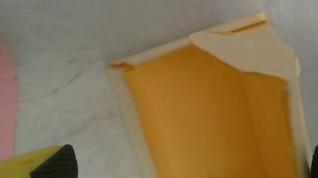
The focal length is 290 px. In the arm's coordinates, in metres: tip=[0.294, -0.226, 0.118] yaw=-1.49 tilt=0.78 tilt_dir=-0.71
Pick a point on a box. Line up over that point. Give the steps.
Box: pixel (209, 124)
Where the gripper would land: (98, 118)
Offset right in the image ≈ 0.083 m
Offset up in the image ≈ -0.012 m
Image right, in the arm's axes = (cos(yaw), sin(yaw)) = (cos(-1.49), sin(-1.49)) = (0.081, -0.997)
Image up, in the arm's axes = (-sin(yaw), cos(yaw)) = (0.997, 0.081)
Move = offset right × image right + offset up × image up = 0.083 × (0.081, -0.997) + (-0.012) × (0.997, 0.081) = (-0.005, -0.084) m
Goal = tip + move = (0.294, -0.226) + (-0.005, -0.084) = (0.289, -0.310) m
Distance to move = √((-0.005)² + (-0.084)²) = 0.084 m
Lined up before moving (within 0.02 m)? 0.084 ≥ 0.02, so no
